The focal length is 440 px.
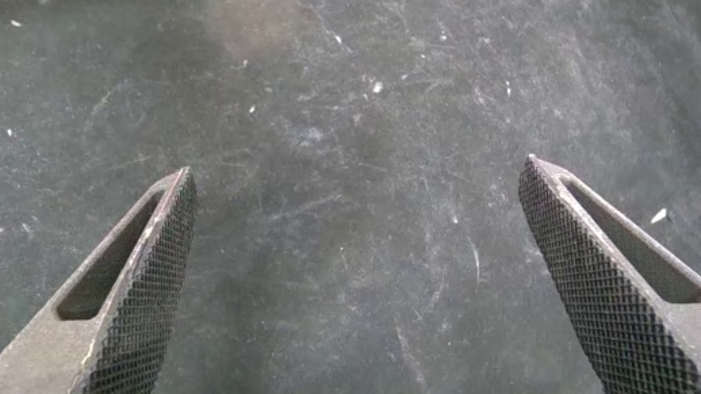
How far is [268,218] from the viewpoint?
0.672 feet

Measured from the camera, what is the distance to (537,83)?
1.031 feet

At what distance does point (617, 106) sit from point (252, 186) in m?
0.294

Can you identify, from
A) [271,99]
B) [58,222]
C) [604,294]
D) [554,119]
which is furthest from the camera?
[554,119]

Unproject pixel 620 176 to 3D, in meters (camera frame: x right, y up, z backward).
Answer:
(0.192, 0.015, -0.322)

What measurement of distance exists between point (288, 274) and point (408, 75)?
14.2 cm

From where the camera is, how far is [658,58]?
0.385m

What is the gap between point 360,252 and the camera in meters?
0.220

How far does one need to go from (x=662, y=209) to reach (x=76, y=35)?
0.389 meters

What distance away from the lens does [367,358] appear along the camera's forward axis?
0.206 meters

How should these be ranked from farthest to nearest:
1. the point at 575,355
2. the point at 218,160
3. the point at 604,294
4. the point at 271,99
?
the point at 575,355, the point at 271,99, the point at 218,160, the point at 604,294

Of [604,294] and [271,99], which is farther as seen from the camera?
[271,99]

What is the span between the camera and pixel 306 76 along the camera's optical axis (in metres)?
0.236

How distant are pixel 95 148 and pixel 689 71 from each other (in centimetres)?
47.0

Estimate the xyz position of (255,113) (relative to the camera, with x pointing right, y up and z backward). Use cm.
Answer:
(-4.8, 4.2, -21.7)

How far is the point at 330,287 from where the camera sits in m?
0.208

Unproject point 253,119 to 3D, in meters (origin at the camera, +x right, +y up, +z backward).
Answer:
(-0.049, 0.039, -0.216)

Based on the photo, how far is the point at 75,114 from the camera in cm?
18.1

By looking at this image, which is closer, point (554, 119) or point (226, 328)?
point (226, 328)

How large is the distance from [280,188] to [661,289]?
0.515 feet

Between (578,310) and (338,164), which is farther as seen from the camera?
(338,164)

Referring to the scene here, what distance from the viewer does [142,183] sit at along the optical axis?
0.185m

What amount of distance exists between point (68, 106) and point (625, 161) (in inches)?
14.02
